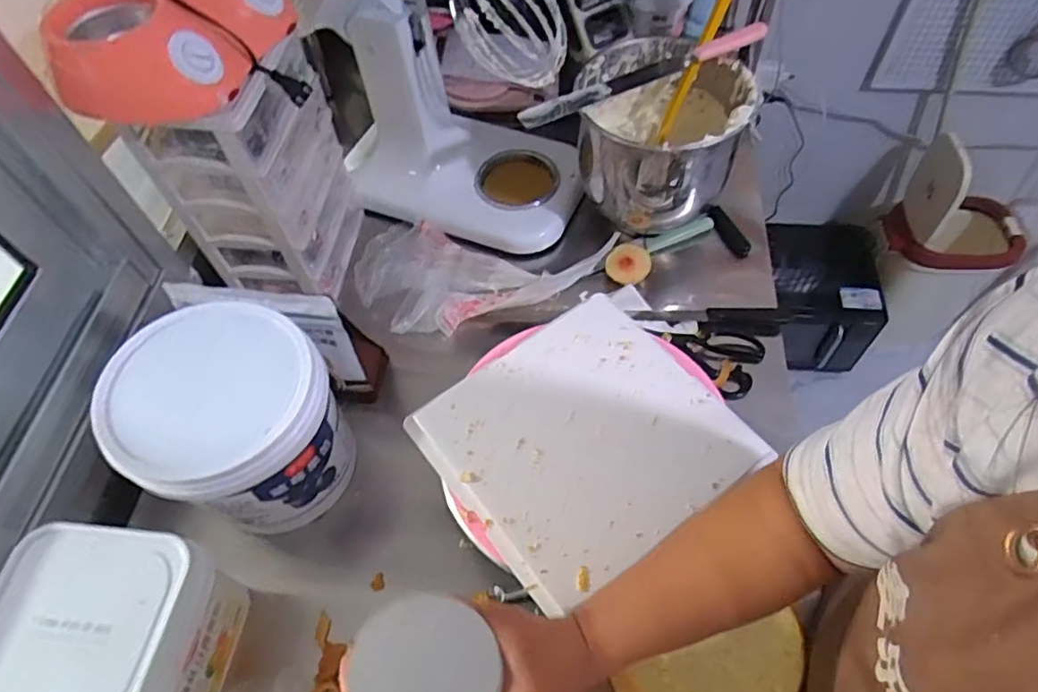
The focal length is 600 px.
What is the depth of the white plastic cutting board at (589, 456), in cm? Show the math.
Edge pixels: (499, 550), (713, 387)
Actual size ≈ 26.4 cm
Apparent size = sqrt((713 - 499)^2 + (550 - 387)^2) = 269 px
Depth = focal length * actual size / apparent size = 600 * 26.4 / 269 = 58.9 cm
